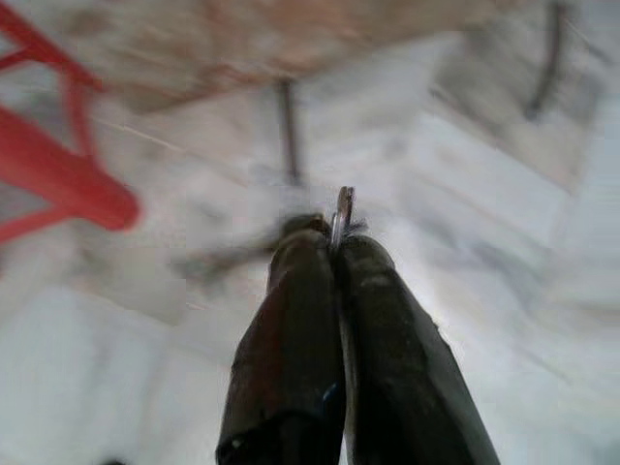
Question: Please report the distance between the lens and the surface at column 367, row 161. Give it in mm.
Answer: 748 mm

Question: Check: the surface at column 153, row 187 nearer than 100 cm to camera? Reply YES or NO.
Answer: YES

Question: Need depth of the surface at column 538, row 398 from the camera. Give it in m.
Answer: 0.625 m

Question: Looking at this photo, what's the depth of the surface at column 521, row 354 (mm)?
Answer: 644 mm

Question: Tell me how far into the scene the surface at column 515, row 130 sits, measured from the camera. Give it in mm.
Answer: 761 mm

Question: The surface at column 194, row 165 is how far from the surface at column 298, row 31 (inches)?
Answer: 16.2 in

